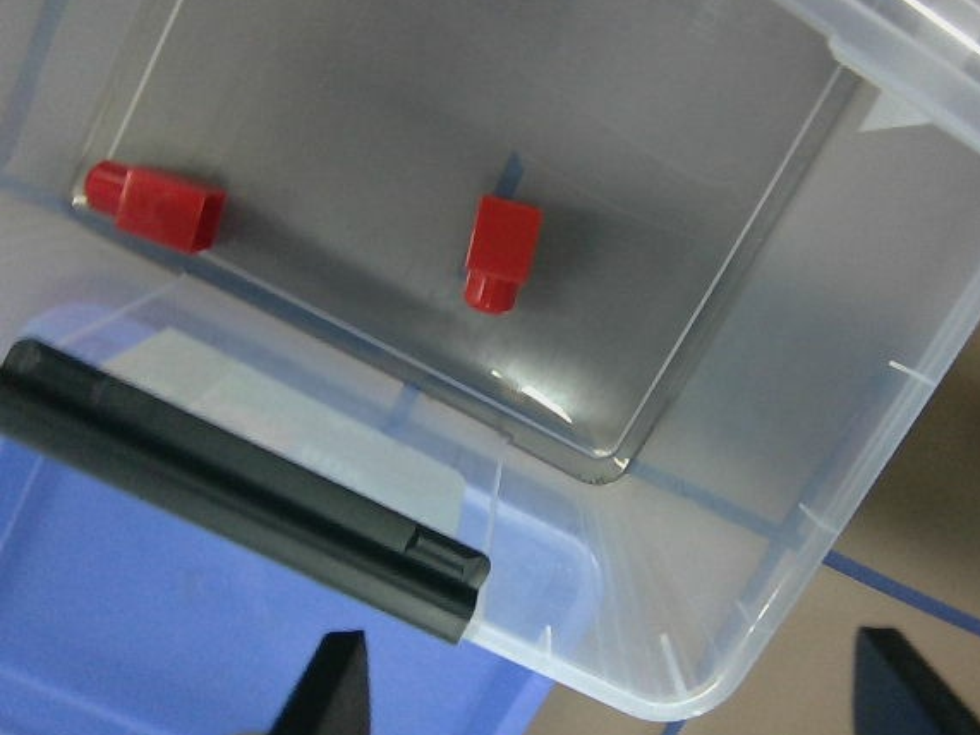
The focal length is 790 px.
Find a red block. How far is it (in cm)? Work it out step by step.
Location: (169, 210)
Edge pixels: (142, 235), (162, 171)
Size in the image = √((162 − 142)² + (235 − 171)²) = 67 px
Physical size ≈ 3.2 cm
Distance = focal length × physical size / size in the image = 790 × 3.2 / 67 = 37.7 cm
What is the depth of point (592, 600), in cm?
33.0
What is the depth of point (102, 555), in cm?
44.4
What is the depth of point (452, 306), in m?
0.43
